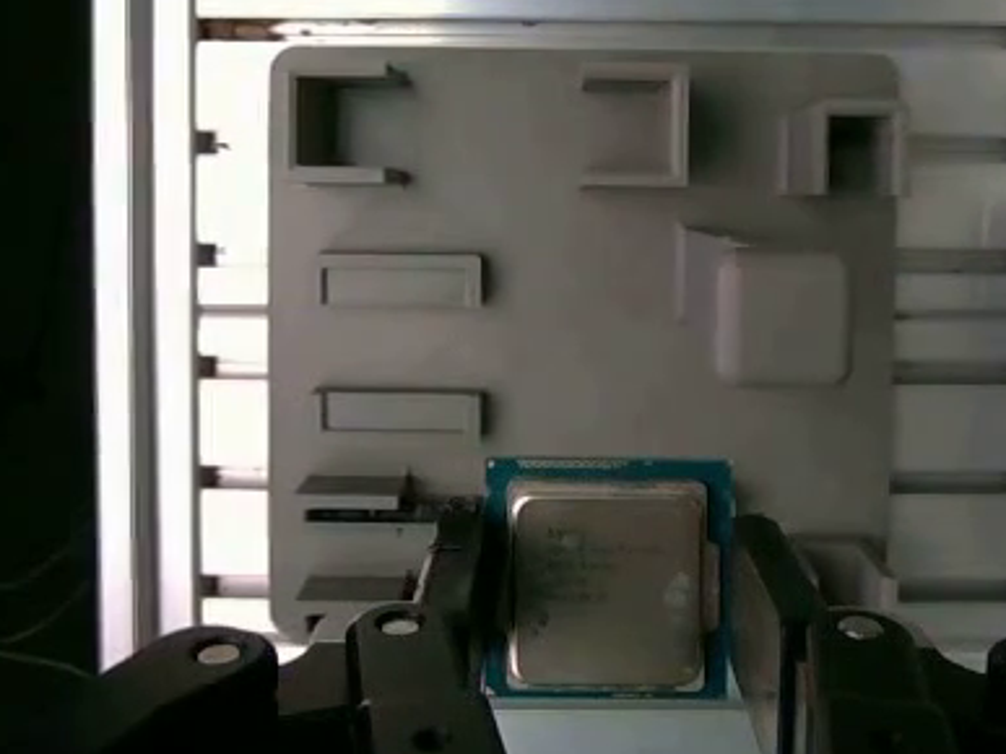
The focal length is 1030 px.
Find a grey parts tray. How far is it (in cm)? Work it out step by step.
Location: (544, 250)
Endpoints: (271, 343), (890, 343)
Size in pixels = 890 - 271 = 619 px
Actual size ≈ 21.6 cm
Distance from the camera = focal length * actual size / size in pixels = 1030 * 21.6 / 619 = 35.9 cm
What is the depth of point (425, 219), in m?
0.357
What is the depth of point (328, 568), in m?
0.362
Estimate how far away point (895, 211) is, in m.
0.359
